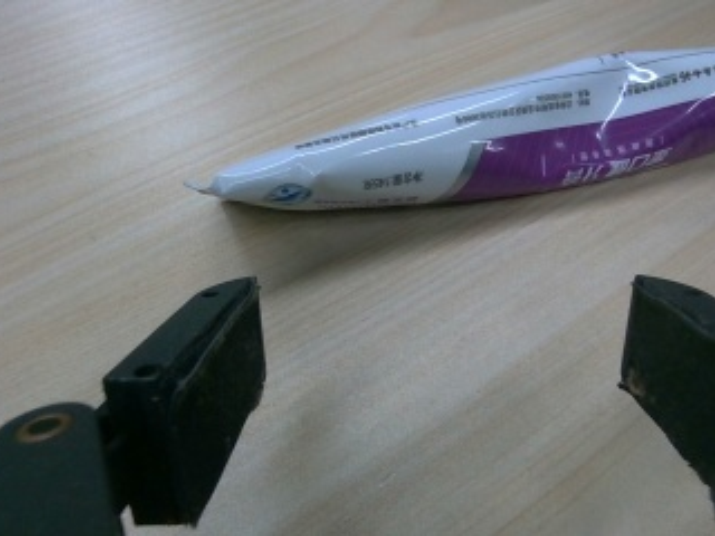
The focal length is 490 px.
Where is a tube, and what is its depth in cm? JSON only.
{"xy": [526, 146], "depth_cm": 14.2}
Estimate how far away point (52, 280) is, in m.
0.140
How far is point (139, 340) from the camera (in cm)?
13.0
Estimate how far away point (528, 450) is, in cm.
11.7
